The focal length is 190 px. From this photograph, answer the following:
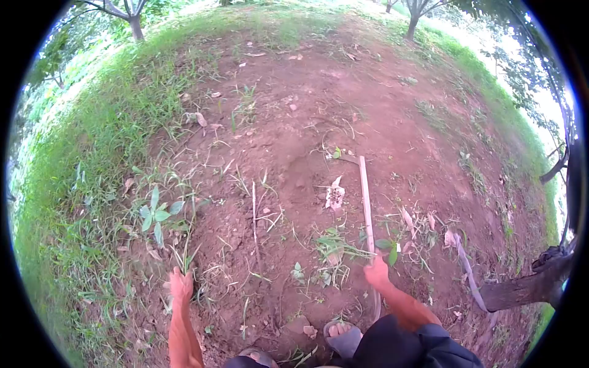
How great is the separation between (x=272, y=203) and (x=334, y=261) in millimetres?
286

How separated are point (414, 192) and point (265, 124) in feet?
2.47

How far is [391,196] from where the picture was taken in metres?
0.73

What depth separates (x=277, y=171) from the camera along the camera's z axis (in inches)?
25.53

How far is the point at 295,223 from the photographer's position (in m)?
0.61

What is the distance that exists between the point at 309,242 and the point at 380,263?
9.83 inches

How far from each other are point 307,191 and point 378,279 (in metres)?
0.39

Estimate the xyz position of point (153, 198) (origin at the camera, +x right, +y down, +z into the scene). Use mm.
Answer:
(-432, 38, 461)

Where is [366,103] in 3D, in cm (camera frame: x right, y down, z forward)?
(43.2, -49.5, 100.8)

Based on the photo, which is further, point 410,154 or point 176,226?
point 410,154

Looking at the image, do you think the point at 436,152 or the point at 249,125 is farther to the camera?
the point at 436,152

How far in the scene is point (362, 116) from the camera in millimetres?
937

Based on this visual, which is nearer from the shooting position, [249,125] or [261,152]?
[261,152]

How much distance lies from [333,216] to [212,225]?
0.43 m

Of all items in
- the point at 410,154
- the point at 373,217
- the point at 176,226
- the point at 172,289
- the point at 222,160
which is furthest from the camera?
the point at 410,154

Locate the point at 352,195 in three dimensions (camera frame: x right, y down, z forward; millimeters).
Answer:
(225, 38, 714)

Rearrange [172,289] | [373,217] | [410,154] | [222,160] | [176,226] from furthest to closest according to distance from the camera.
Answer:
[410,154]
[222,160]
[373,217]
[176,226]
[172,289]

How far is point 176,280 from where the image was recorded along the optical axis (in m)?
0.45

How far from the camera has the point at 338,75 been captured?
1081 millimetres

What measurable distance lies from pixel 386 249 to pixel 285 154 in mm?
523

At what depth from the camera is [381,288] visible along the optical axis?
45.1 cm

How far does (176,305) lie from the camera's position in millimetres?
370

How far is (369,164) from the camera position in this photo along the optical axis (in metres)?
0.79
